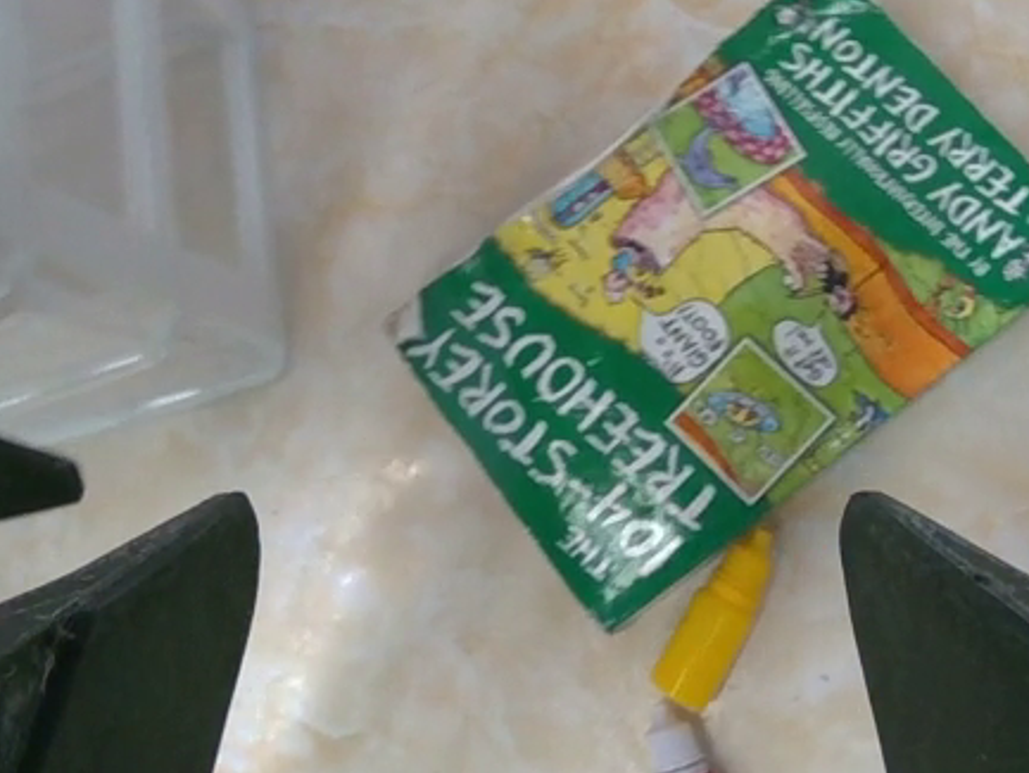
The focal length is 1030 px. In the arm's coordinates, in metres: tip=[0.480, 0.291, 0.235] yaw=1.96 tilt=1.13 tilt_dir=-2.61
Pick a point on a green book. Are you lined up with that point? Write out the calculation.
Green book: pixel (690, 327)
Going straight down, the gripper lands at: (728, 576)
Error right in the image ≈ -0.007 m
Error up in the image ≈ 0.080 m
Image right, in the arm's axes = (cos(yaw), sin(yaw)) = (cos(1.96), sin(1.96)) = (-0.379, 0.925)
Image up, in the arm's axes = (-sin(yaw), cos(yaw)) = (-0.925, -0.379)
Move = error right × image right + error up × image up = -0.007 × (-0.379, 0.925) + 0.080 × (-0.925, -0.379) = (-0.071, -0.037) m
Target = tip + move = (0.480, 0.291) + (-0.071, -0.037) = (0.409, 0.254) m
Distance to move = √((-0.071)² + (-0.037)²) = 0.080 m
Lined up (within 0.02 m)? 0.080 ≥ 0.02, so no
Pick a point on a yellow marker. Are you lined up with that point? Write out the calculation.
Yellow marker: pixel (711, 636)
Going straight down, the gripper lands at: (728, 576)
Error right in the image ≈ -0.006 m
Error up in the image ≈ -0.018 m
Image right, in the arm's axes = (cos(yaw), sin(yaw)) = (cos(1.96), sin(1.96)) = (-0.379, 0.925)
Image up, in the arm's axes = (-sin(yaw), cos(yaw)) = (-0.925, -0.379)
Move = error right × image right + error up × image up = -0.006 × (-0.379, 0.925) + (-0.018) × (-0.925, -0.379) = (0.019, 0.001) m
Target = tip + move = (0.480, 0.291) + (0.019, 0.001) = (0.499, 0.292) m
Distance to move = √(0.019² + 0.001²) = 0.019 m
Lined up (within 0.02 m)? 0.019 < 0.02, so yes
